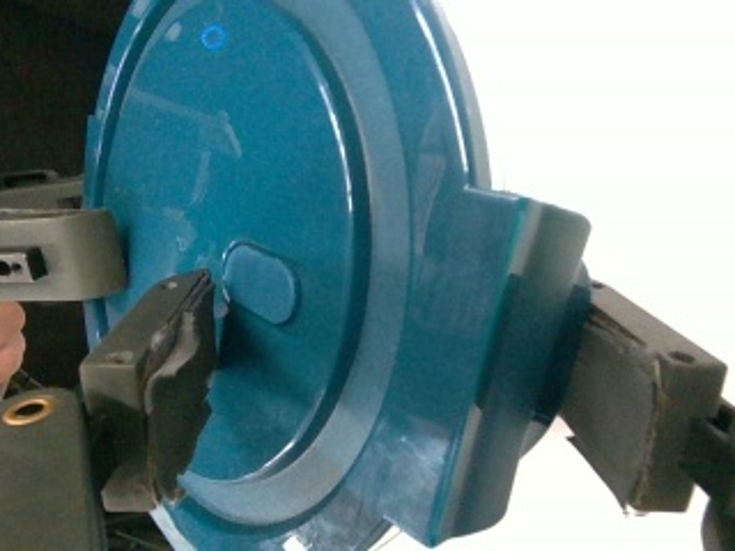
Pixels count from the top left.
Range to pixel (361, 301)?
70 mm
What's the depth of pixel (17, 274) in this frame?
122 mm
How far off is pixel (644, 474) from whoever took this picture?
67 mm
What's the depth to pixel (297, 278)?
77 mm
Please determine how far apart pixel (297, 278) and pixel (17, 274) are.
91 mm
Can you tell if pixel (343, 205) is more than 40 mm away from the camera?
yes
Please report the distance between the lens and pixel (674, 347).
68 mm
